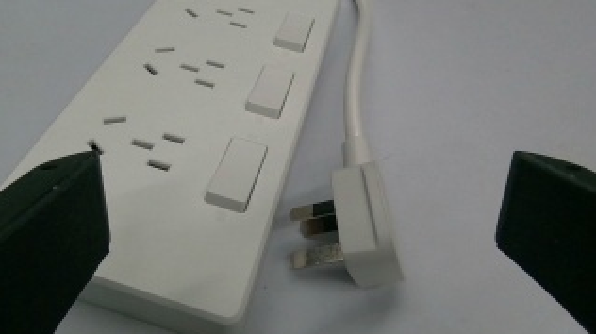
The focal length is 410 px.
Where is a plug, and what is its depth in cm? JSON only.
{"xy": [353, 214], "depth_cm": 13.0}
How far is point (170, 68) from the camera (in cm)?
17.2
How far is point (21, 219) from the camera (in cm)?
6.4
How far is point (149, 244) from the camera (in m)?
0.12
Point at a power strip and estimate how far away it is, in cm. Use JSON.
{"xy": [187, 110], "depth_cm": 15.9}
